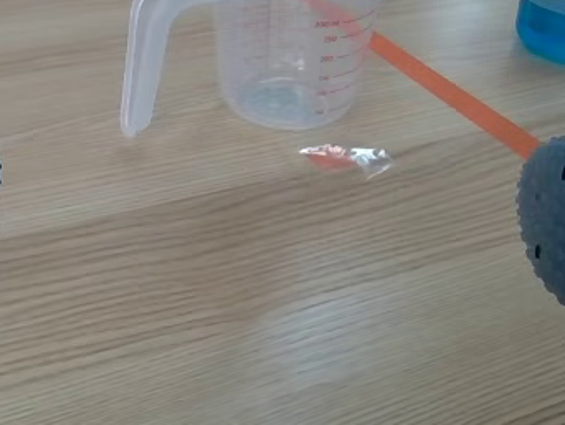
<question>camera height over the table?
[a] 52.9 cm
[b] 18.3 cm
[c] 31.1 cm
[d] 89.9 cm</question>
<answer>[b]</answer>
